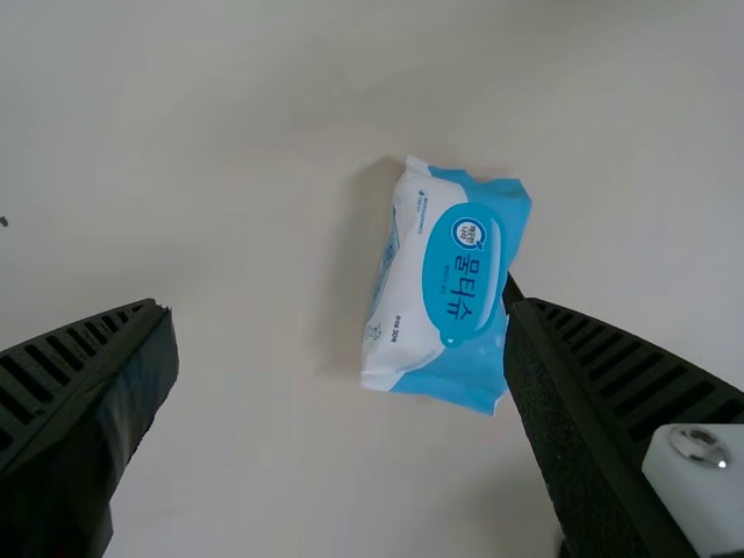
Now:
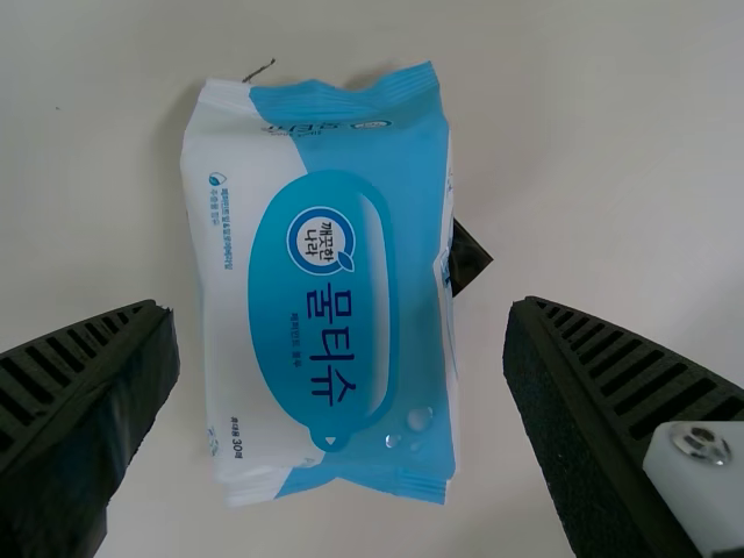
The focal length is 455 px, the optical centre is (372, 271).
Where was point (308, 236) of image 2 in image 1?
[463, 229]
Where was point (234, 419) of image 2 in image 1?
[398, 316]
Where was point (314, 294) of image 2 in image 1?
[460, 258]
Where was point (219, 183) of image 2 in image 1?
[423, 194]
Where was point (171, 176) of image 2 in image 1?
[359, 197]
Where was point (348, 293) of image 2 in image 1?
[478, 262]
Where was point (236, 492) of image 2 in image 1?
[371, 376]
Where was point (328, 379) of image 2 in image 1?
[457, 305]
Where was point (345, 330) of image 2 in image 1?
[473, 280]
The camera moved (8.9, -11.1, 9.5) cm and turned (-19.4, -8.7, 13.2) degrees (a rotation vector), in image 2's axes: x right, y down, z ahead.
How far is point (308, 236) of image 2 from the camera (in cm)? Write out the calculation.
Match in image 1: (463, 229)
Lens distortion: small
Corrected for the turn = (463, 229) rotated by (19.4, 8.7, -13.2) degrees = (518, 25)
Parallax in y = 25 − 236 = -211 px
Pixels from centre = 25 − 271 = -246 px
Depth = (focal length × move down − pixels from centre × move ahead) ÷ parallax = (455 × (-11.1) − (-246) × 9.5) ÷ (-211) = (-5050.5 − (-2337)) ÷ (-211) = -2713.5 ÷ (-211) = 12.9 cm
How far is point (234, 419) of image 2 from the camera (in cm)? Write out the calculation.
Match in image 1: (398, 316)
Lens distortion: small
Corrected for the turn = (398, 316) rotated by (19.4, 8.7, -13.2) degrees = (462, 144)
Parallax in y = 144 − 419 = -275 px
Pixels from centre = 144 − 271 = -127 px
Depth = (focal length × move down − pixels from centre × move ahead) ÷ parallax = (455 × (-11.1) − (-127) × 9.5) ÷ (-275) = (-5050.5 − (-1206.5)) ÷ (-275) = -3844 ÷ (-275) = 14.0 cm
